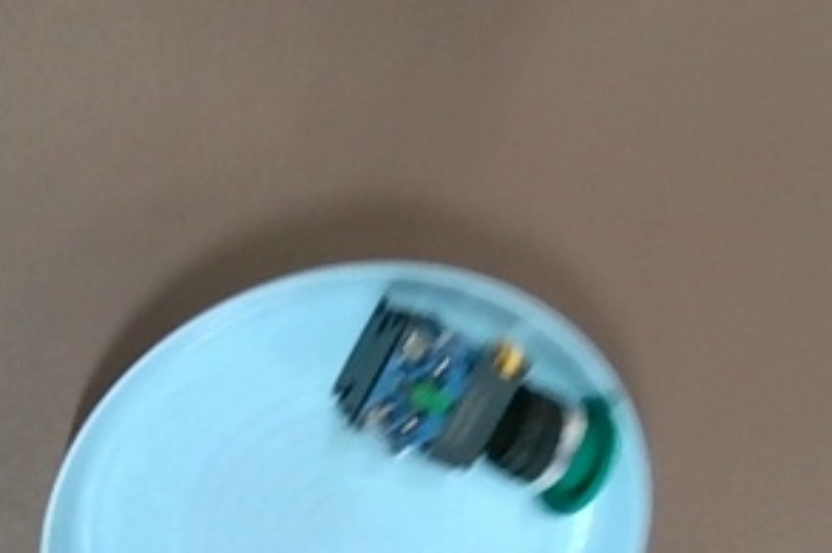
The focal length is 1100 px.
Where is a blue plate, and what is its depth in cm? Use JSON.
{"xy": [214, 477], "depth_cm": 32.6}
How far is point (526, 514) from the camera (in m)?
0.36
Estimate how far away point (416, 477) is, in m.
0.34
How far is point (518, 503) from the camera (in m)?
0.35
